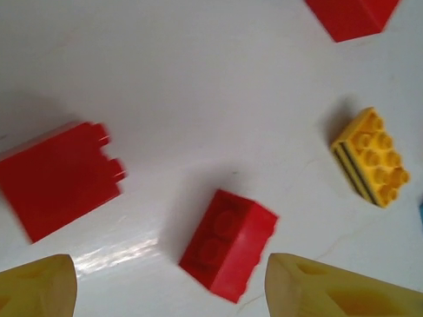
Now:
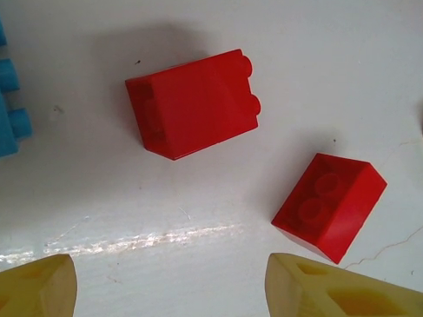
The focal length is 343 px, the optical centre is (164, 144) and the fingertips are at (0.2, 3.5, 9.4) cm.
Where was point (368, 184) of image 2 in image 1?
[257, 222]
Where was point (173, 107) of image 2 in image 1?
[22, 192]
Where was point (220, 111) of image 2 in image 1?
[76, 186]
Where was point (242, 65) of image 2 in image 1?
[94, 136]
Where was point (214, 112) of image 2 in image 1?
[70, 188]
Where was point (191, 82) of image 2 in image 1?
[38, 164]
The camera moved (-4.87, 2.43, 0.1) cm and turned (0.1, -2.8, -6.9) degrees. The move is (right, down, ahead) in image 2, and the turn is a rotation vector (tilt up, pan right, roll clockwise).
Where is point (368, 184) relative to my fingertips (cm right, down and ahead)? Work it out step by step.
Same point in image 1: (257, 222)
Lens distortion: small
Corrected for the turn = (257, 222) rotated by (-0.1, 2.8, 6.9) degrees = (265, 236)
Disparity in x = 265 - 368 = -103 px
Pixels from centre = 265 - 164 = 101 px
Depth = (focal length × move right - pixels from centre × move ahead) / disparity = (343 × (-4.87) - 101 × 0.1) / (-103) = (-1670.41 - 10.1) / (-103) = -1680.51 / (-103) = 16.3 cm
Right of the camera = (x - centre x) × depth / focal length = (368 - 164) × 16.3 / 343 = 9.7 cm
Down from the camera = (y - centre y) × depth / focal length = (184 - 144) × 16.3 / 343 = 1.9 cm
From the fingertips = (right, down, depth) - fingertips = (9.7, 1.9, 16.3) - (0.2, 3.5, 9.4) = (9.5, -1.6, 6.9) cm
If I closed now, would that point be between the fingertips? no
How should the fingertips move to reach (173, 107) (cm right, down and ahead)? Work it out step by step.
Same point in image 1: (22, 192)
Lens distortion: small
Corrected for the turn = (22, 192) rotated by (-0.1, 2.8, 6.9) degrees = (37, 176)
Disparity in x = 37 - 173 = -136 px
Pixels from centre = 37 - 164 = -127 px
Depth = (focal length × move right - pixels from centre × move ahead) / disparity = (343 × (-4.87) - (-127) × 0.1) / (-136) = (-1670.41 - (-12.7)) / (-136) = -1657.71 / (-136) = 12.2 cm
Right of the camera = (x - centre x) × depth / focal length = (173 - 164) × 12.2 / 343 = 0.3 cm
Down from the camera = (y - centre y) × depth / focal length = (107 - 144) × 12.2 / 343 = -1.3 cm
From the fingertips = (right, down, depth) - fingertips = (0.3, -1.3, 12.2) - (0.2, 3.5, 9.4) = (0.1, -4.8, 2.8) cm
If I closed now, would that point be between the fingertips? no
